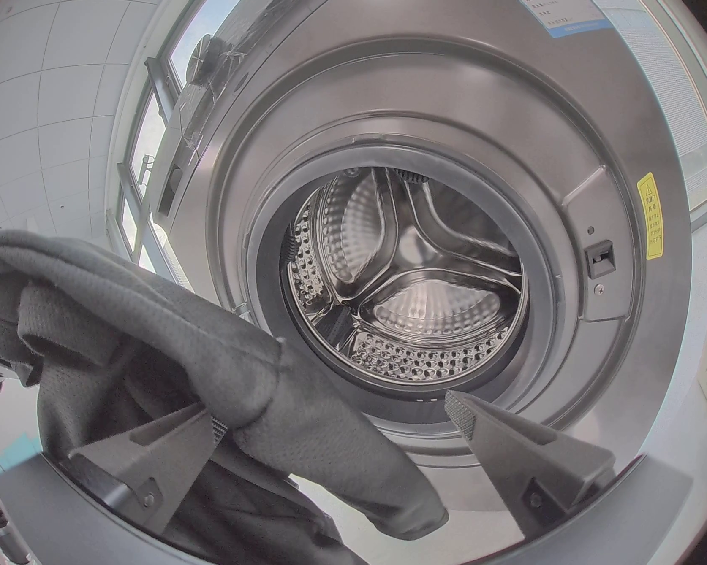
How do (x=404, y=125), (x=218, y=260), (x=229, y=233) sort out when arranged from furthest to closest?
1. (x=218, y=260)
2. (x=229, y=233)
3. (x=404, y=125)

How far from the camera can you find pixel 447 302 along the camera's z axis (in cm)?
46.4

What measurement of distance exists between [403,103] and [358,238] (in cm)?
38.5

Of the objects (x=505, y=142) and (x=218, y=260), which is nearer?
(x=505, y=142)

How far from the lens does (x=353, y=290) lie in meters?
0.570

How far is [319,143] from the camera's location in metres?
0.155

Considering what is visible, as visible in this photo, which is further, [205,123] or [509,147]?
[205,123]

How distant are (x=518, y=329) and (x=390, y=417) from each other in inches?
7.42

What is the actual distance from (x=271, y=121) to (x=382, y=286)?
419 millimetres

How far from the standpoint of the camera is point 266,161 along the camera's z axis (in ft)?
0.596

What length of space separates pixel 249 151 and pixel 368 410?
0.346 metres

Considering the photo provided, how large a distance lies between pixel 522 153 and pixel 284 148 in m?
0.182

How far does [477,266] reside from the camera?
16.13 inches

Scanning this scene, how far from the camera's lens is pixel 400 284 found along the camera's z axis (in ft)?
1.635

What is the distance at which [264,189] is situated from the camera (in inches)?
7.60

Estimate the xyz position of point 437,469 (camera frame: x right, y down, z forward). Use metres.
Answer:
(0.126, 0.268, 0.246)

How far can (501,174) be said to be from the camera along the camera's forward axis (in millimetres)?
115

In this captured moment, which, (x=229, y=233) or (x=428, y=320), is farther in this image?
(x=428, y=320)

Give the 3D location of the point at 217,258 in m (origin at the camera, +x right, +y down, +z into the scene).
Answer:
(-0.189, -0.034, 0.270)

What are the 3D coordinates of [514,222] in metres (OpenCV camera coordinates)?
(0.102, -0.037, 0.118)

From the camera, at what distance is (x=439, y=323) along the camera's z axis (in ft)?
1.536

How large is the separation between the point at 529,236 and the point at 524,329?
11.8cm

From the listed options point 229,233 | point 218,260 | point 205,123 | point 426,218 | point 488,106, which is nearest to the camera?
point 488,106
